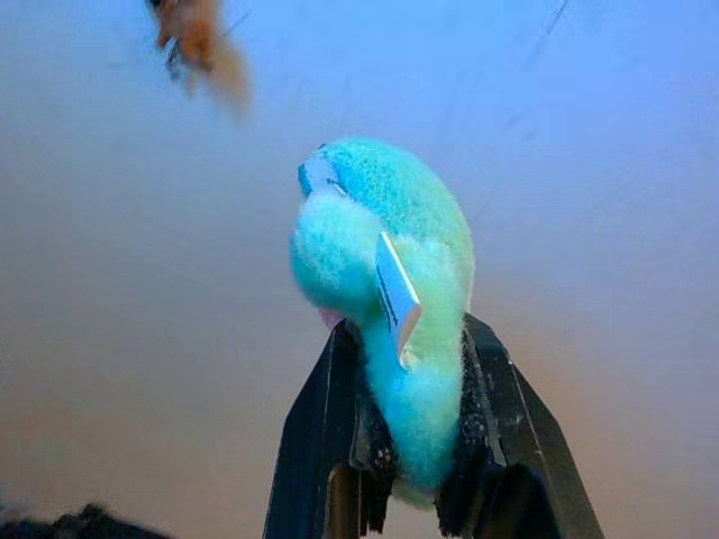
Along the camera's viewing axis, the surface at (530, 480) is 6.5cm out.
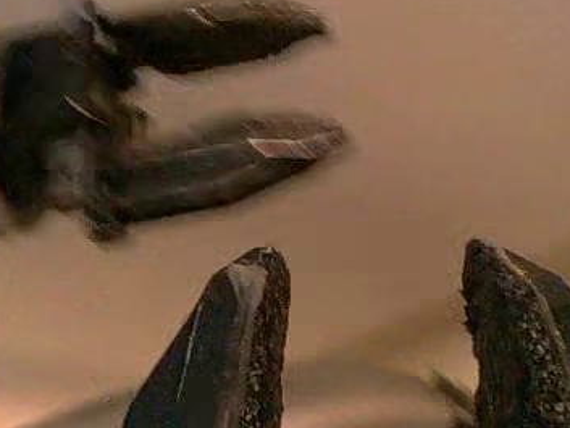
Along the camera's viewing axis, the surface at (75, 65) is 19.5cm out.
